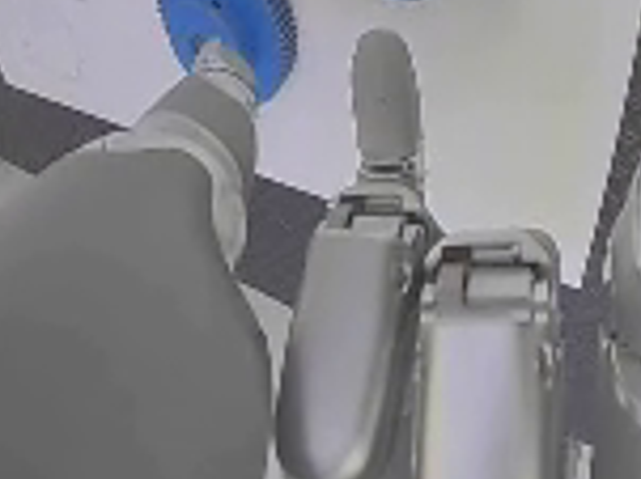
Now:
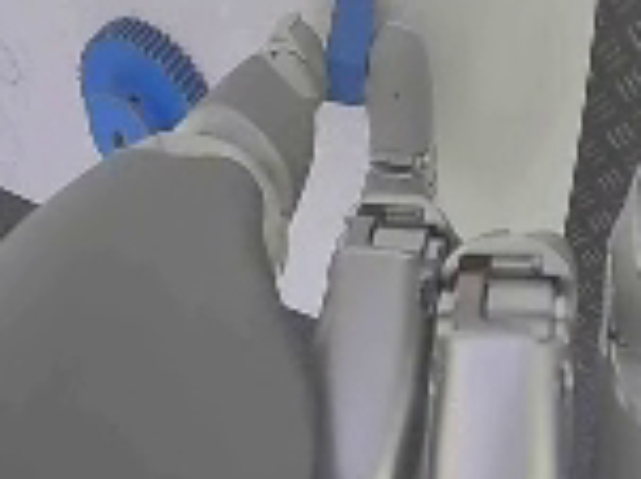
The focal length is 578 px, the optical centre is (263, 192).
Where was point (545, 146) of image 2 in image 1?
[607, 48]
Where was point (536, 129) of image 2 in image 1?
[600, 33]
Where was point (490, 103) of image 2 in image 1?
[558, 8]
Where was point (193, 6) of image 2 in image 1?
out of view
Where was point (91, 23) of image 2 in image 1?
out of view
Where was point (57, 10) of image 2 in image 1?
out of view
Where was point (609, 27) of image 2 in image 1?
out of view
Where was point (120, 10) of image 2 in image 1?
out of view
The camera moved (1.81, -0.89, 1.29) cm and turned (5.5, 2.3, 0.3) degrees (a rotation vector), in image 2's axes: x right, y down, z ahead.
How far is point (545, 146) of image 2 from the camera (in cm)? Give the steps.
Match in image 1: (607, 48)
Lens distortion: too large to triangulate
Depth ≈ 13.1 cm
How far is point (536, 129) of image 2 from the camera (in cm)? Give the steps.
Match in image 1: (600, 33)
Lens distortion: too large to triangulate
Depth ≈ 13.1 cm
